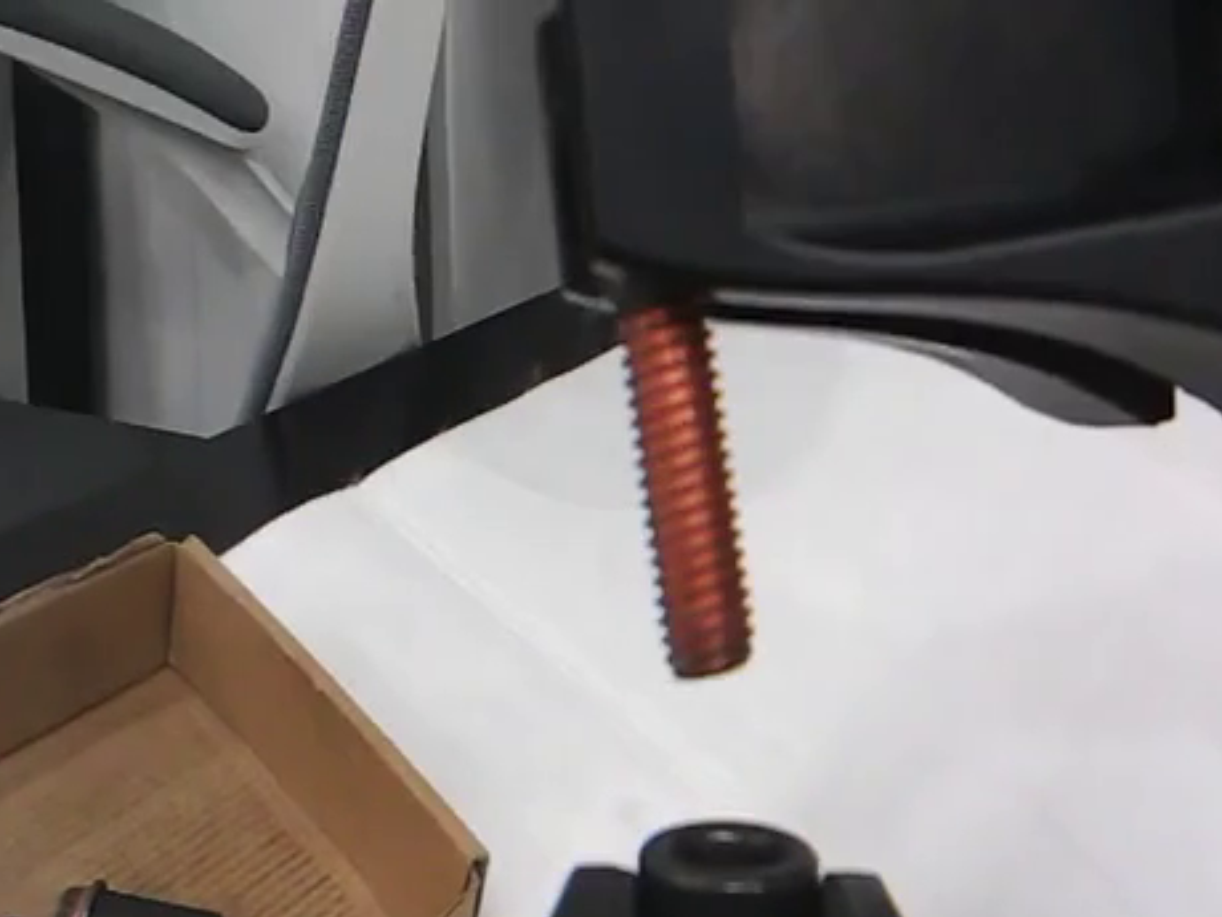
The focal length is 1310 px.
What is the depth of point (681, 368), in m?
0.117
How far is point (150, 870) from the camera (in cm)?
36.5
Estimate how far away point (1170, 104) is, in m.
0.110
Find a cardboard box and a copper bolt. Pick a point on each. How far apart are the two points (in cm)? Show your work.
Cardboard box: pixel (123, 724), depth: about 40.1 cm
Copper bolt: pixel (673, 378), depth: about 11.7 cm
Offset in the image plane: about 18.6 cm
Depth offset = 40.1 - 11.7 = 28.4 cm
Total distance = sqrt(offset in the image plane^2 + depth offset^2) = sqrt(18.6^2 + 28.4^2) = 33.9 cm
